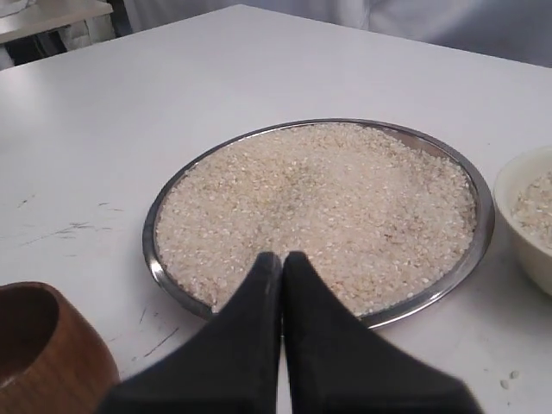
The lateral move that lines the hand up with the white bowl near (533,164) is 16.4 cm to the right.
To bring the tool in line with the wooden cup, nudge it left.
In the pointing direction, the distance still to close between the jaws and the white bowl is 15.9 cm.
